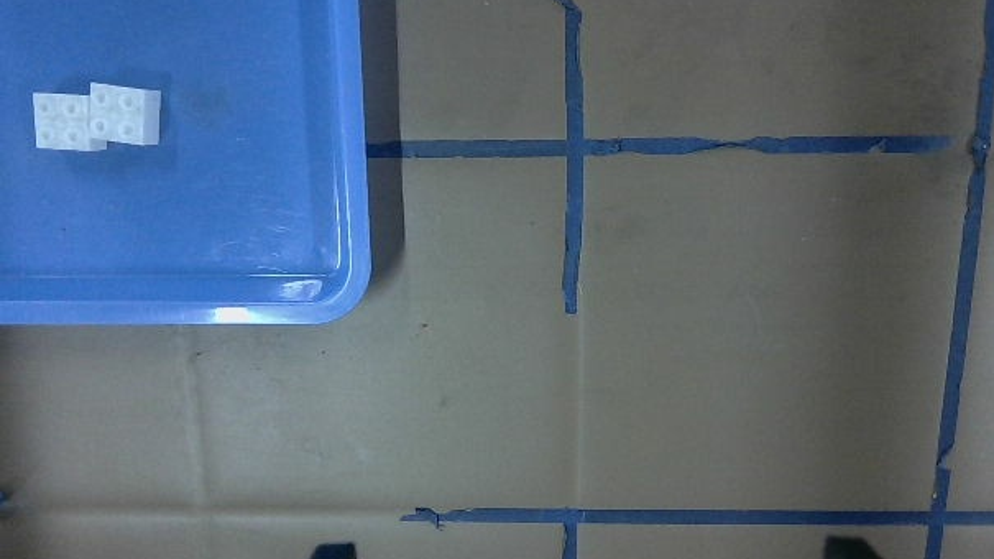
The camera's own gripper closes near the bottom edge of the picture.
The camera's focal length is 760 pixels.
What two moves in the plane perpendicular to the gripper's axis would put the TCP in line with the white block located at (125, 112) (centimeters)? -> left by 25 cm, up by 12 cm
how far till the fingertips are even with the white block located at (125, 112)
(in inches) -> about 12 in
